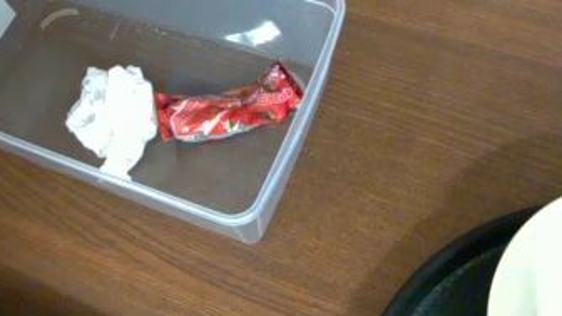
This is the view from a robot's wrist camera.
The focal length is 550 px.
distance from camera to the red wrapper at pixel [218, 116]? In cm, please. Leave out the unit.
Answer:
43.0
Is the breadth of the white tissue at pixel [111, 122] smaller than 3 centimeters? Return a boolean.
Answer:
False
